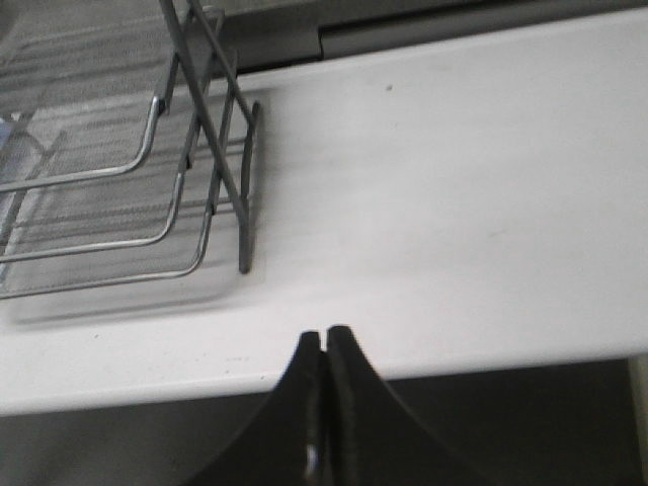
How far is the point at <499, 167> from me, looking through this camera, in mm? 517 millimetres.
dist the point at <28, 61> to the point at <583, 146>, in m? Roughly 0.585 metres in a straight line.
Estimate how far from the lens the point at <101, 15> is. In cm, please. That's 55.8 centimetres.
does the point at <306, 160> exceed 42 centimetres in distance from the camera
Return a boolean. True
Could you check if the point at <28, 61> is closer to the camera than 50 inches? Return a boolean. True
